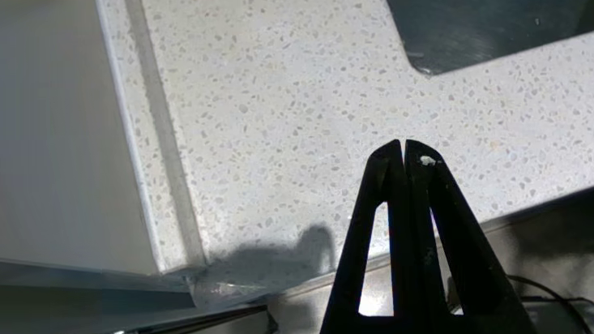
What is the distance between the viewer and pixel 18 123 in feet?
0.565

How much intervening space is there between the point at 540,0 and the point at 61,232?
573 millimetres

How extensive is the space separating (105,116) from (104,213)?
0.191ft

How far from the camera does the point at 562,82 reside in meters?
0.321

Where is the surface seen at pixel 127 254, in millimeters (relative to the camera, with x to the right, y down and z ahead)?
(-70, 37, 230)

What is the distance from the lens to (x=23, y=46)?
0.639ft

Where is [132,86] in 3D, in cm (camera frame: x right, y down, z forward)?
(-8.6, -4.3, 29.3)

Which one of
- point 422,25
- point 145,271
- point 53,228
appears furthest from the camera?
point 422,25

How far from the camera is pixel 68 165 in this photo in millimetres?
200

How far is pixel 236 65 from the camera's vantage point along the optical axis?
33.9cm

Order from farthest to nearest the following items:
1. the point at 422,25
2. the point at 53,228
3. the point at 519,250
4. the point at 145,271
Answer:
1. the point at 519,250
2. the point at 422,25
3. the point at 145,271
4. the point at 53,228

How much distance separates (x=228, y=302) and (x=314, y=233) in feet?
0.206

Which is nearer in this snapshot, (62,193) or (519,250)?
(62,193)

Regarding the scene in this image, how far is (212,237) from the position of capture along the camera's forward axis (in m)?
0.314

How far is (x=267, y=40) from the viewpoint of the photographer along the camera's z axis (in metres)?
0.342

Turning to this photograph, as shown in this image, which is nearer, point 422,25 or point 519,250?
point 422,25

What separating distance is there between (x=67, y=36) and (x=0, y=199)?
116mm

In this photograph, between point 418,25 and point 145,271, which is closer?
point 145,271

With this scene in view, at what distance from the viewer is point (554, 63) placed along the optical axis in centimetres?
32.5

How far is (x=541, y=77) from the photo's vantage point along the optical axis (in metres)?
0.323

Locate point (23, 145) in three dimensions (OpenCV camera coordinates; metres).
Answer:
(-0.083, -0.006, 0.171)

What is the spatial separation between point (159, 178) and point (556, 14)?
49.9 centimetres

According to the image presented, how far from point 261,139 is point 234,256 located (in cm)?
7.2
